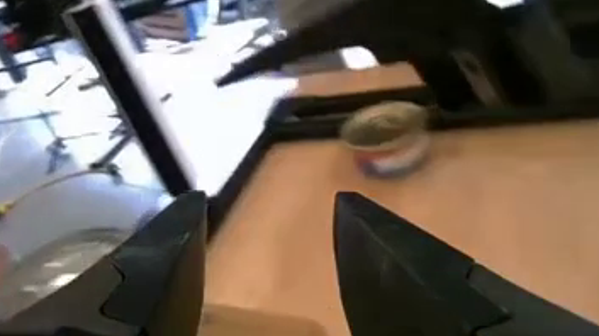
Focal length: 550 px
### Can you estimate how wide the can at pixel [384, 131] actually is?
Looks like 8.7 cm.

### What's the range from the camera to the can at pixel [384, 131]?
About 58.2 cm from the camera.

